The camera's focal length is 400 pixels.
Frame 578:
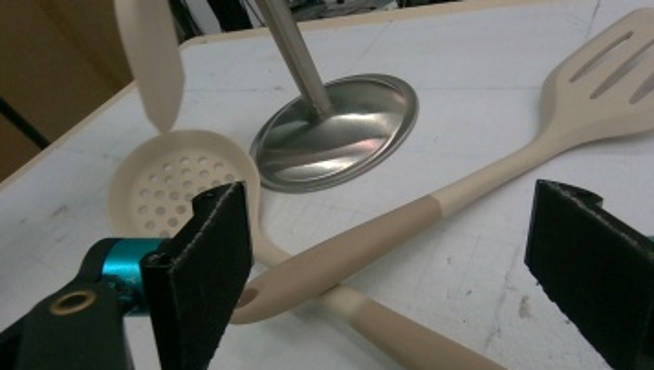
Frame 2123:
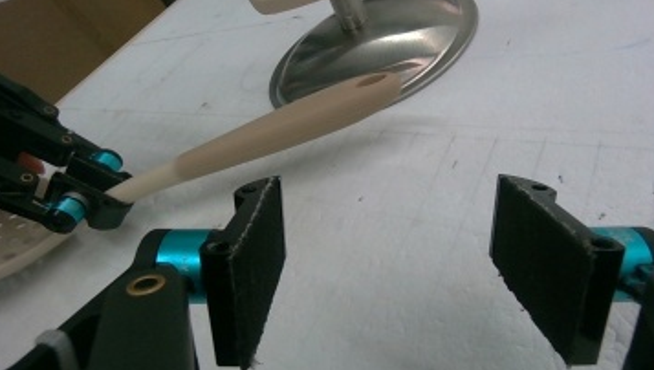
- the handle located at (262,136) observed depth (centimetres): 19
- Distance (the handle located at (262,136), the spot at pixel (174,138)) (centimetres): 15
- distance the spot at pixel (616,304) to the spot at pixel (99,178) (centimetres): 24
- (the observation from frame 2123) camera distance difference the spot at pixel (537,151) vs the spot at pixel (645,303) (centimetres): 10
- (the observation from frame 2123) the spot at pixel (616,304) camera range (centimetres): 10
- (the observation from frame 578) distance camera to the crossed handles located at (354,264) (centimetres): 19
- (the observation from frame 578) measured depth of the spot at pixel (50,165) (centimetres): 52
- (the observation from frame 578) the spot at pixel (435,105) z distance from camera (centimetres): 30
